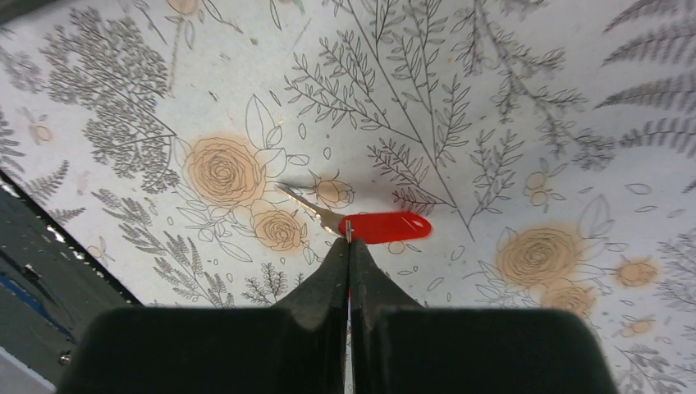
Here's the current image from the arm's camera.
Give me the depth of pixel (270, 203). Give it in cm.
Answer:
18.6 centimetres
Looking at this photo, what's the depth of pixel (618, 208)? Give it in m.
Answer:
0.175 metres
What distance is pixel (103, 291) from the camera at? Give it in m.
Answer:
0.224 metres
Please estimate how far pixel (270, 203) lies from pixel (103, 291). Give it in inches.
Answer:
5.3 inches
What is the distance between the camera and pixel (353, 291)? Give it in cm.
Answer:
9.0 centimetres
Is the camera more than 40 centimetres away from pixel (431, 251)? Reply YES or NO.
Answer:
NO
